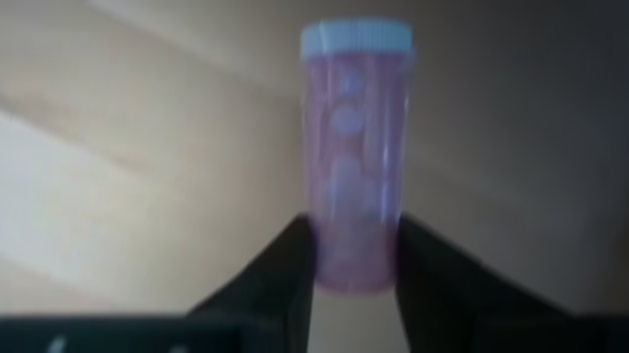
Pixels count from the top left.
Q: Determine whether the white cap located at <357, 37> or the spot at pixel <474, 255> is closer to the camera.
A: the white cap located at <357, 37>
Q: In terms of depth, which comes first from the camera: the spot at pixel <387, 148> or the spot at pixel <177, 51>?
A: the spot at pixel <387, 148>
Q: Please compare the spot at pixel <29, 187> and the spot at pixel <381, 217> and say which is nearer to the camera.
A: the spot at pixel <381, 217>
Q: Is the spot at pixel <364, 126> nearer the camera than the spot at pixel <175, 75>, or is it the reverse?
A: the spot at pixel <364, 126>
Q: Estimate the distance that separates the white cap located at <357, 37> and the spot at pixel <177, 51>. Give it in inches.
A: 3.1 inches
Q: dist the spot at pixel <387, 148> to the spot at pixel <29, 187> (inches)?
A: 4.9 inches
